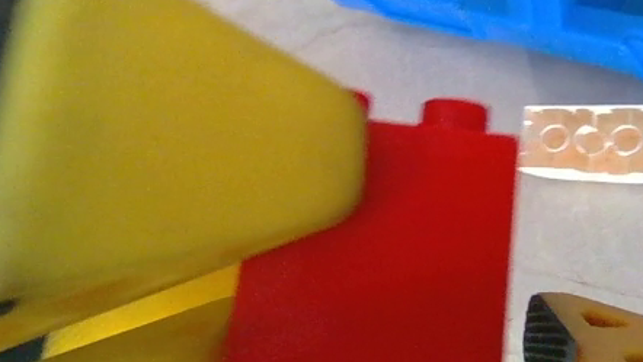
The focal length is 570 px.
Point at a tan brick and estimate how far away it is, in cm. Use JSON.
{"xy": [595, 141], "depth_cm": 25.8}
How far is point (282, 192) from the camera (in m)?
0.061
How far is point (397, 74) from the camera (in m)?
0.359
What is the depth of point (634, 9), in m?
0.285
